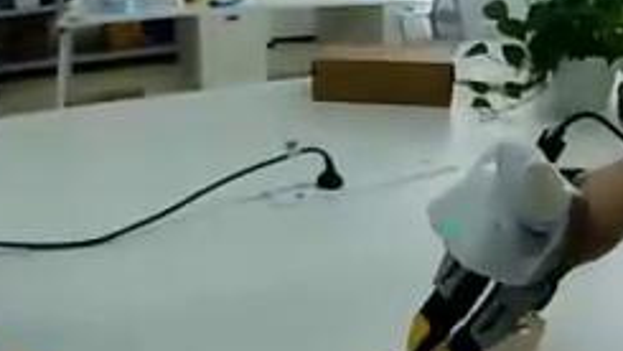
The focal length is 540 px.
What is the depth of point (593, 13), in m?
0.911
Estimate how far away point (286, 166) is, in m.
0.818
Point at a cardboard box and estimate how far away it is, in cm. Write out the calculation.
Location: (349, 72)
Opposite edges: (314, 75), (453, 75)
Apparent size = 453 − 314 = 139 px
Real size ≈ 29.5 cm
Depth = focal length × real size / apparent size = 540 × 29.5 / 139 = 114.6 cm
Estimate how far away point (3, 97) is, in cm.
476.0
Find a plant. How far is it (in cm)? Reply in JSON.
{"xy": [591, 8], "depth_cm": 91.7}
